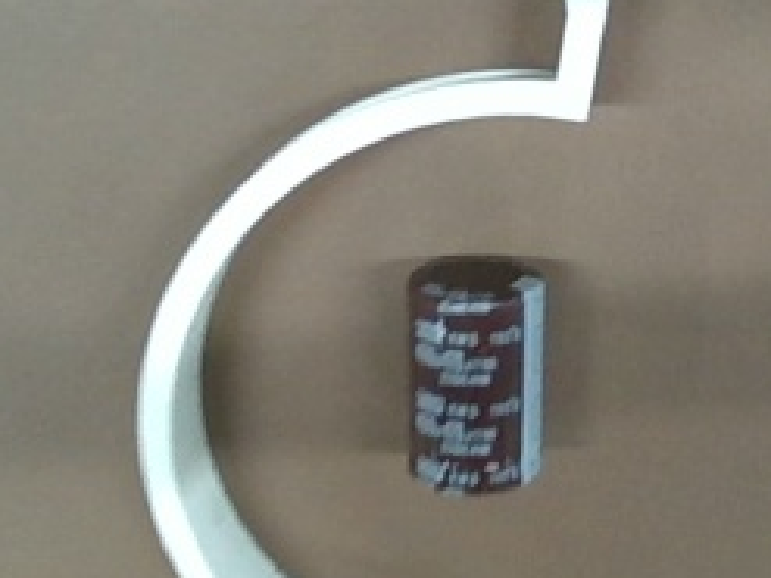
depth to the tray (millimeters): Can't see any tray
